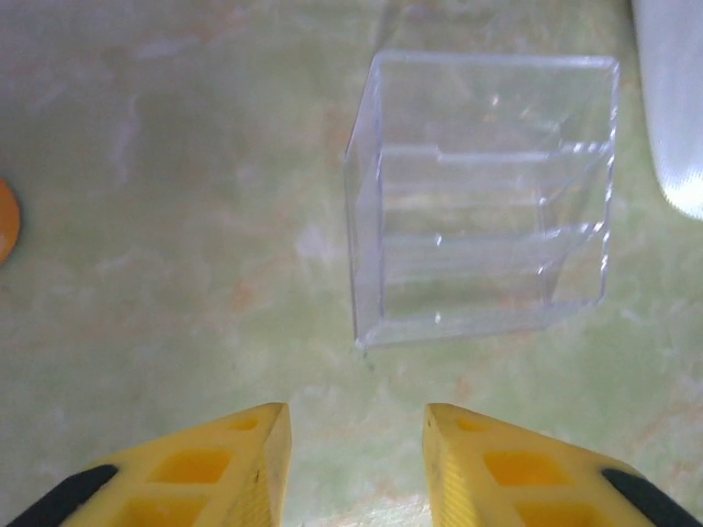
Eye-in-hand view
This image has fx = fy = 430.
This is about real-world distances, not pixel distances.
Measure how far the spot at pixel (556, 388) and the spot at pixel (343, 88) are from each other. Answer in a sentence.

I get 7.7 inches.

Between the spot at pixel (606, 221) and the spot at pixel (35, 354), how far is it? Tell me briefly.

11.7 inches or so.

Find the distance between the spot at pixel (35, 354) and the camera. Tell me briefly.

Depth: 7.4 inches.

At what distance from the camera does the spot at pixel (606, 221) appear? Answer in a sentence.

It's 9.6 inches away.

